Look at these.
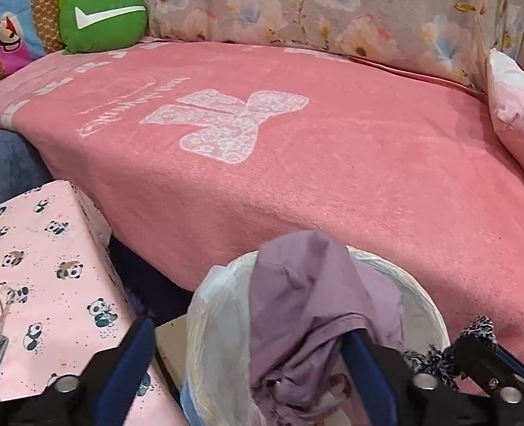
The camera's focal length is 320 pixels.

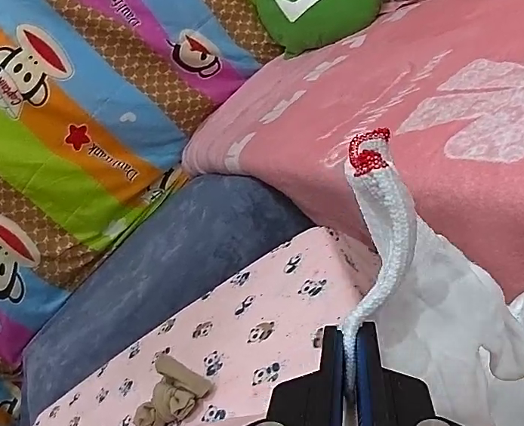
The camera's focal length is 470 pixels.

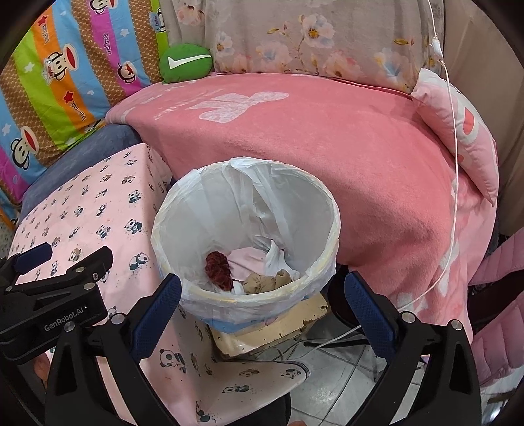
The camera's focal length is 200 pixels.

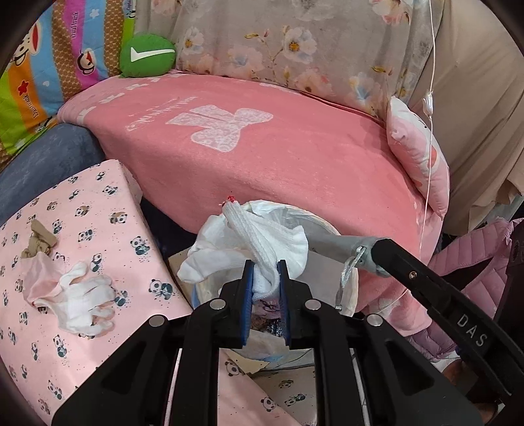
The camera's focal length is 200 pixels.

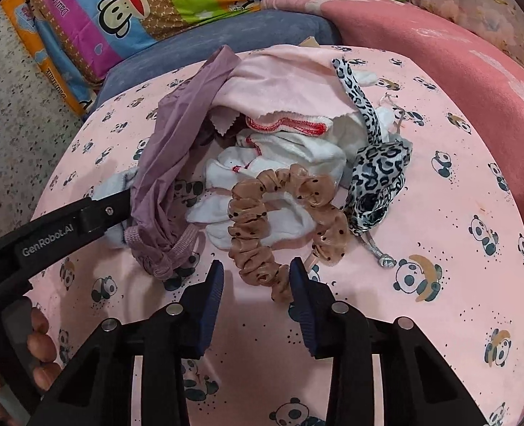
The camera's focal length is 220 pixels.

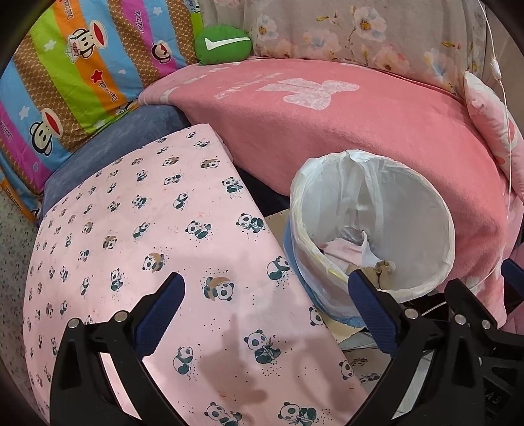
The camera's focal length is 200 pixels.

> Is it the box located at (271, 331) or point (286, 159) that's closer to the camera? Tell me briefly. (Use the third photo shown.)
Point (286, 159) is closer.
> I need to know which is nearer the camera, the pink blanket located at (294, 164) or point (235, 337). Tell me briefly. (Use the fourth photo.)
Closer: point (235, 337)
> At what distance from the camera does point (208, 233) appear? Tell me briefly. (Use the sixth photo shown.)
Depth: 9.8 inches.
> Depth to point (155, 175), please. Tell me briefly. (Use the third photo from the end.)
Around 17.4 inches.
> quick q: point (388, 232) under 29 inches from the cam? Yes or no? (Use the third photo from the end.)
yes
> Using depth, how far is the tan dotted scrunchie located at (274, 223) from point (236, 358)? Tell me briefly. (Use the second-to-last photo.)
Around 3.2 inches, point to point.
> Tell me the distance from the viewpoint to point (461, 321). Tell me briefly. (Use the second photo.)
Close to 5.3 inches.
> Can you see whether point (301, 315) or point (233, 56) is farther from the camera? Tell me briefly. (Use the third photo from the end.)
Point (233, 56), it's more distant.
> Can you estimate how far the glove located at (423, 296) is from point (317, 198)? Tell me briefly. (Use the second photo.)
approx 23.0 inches
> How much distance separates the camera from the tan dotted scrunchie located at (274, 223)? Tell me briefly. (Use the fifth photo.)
Estimated at 5.1 inches.
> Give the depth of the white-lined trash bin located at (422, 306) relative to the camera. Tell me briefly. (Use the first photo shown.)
About 11.6 inches from the camera.
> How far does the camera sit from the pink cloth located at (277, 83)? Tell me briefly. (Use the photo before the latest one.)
The camera is 4.7 inches from the pink cloth located at (277, 83).
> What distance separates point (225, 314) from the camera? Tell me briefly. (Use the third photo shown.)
Its depth is about 8.1 inches.
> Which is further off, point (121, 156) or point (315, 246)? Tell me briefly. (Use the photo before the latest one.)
Point (121, 156) is further away.
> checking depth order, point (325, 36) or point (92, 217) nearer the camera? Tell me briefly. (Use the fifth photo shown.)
Point (92, 217) is nearer.
